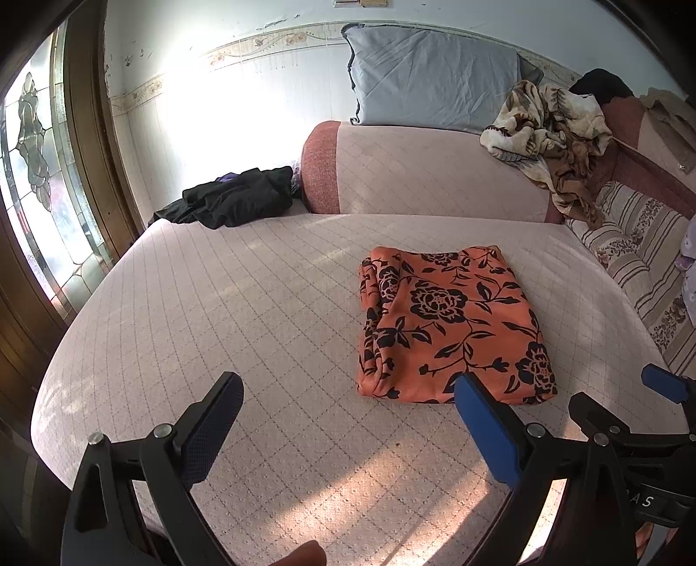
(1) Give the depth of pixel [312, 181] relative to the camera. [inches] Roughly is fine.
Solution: 26 in
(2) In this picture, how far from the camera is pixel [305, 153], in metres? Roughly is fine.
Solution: 0.66 m
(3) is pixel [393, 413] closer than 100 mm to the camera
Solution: no
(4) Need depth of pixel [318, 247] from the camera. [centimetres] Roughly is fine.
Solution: 52 cm
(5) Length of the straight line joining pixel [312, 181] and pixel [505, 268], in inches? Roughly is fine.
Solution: 20 in
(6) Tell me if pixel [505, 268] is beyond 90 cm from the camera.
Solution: no
